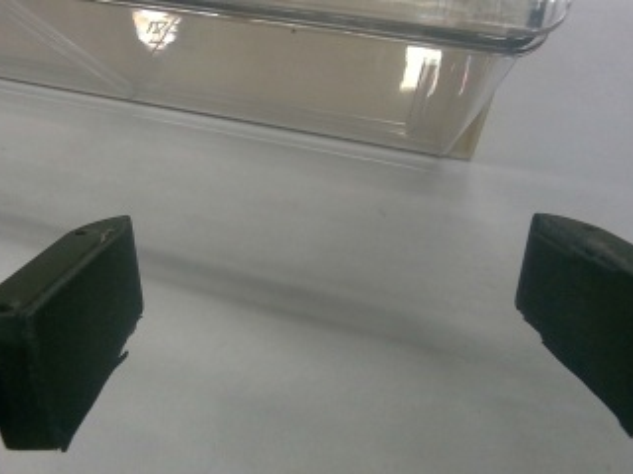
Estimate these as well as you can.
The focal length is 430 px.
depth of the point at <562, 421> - 115 mm
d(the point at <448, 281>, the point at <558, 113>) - 90 mm
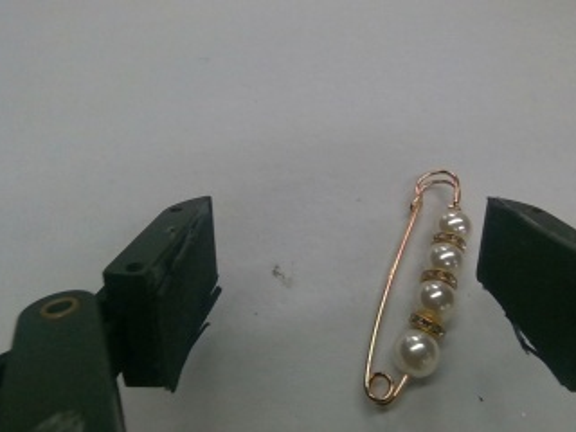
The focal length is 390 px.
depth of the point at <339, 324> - 107 mm
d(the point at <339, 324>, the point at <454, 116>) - 97 mm
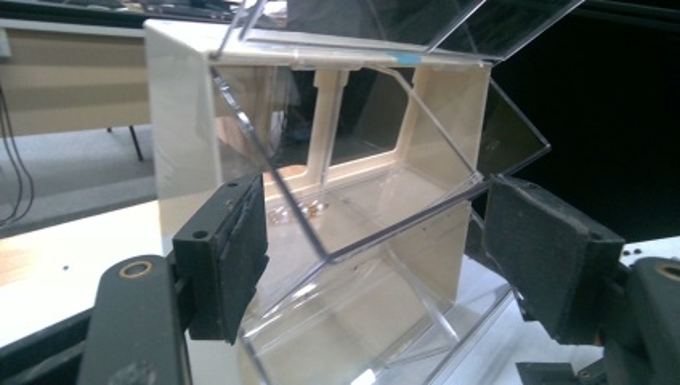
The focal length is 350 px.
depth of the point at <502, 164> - 306 mm
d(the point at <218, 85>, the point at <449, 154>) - 148 mm
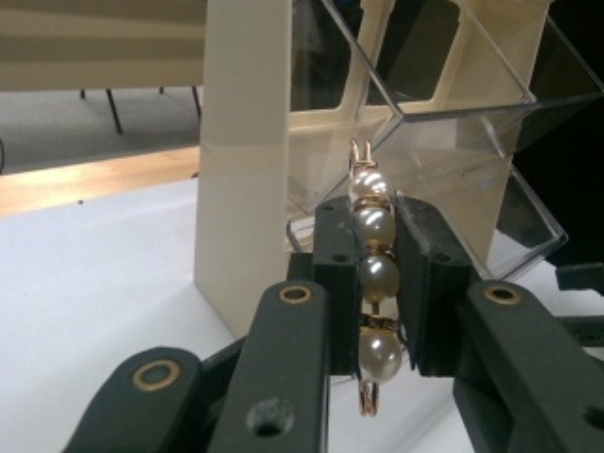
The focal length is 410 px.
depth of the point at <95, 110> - 2069 mm
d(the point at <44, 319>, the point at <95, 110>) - 2062 mm
